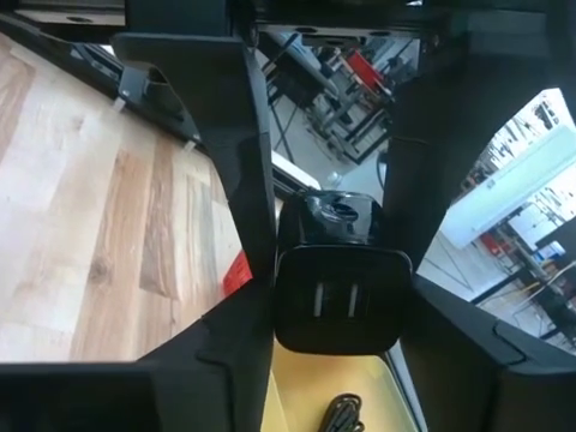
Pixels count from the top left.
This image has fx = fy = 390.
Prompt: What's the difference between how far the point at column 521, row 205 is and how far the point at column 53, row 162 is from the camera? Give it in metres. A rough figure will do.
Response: About 3.3 metres further away.

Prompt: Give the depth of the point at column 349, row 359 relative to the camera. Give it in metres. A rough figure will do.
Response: Roughly 0.4 metres.

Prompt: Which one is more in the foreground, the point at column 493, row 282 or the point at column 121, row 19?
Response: Going with the point at column 121, row 19.

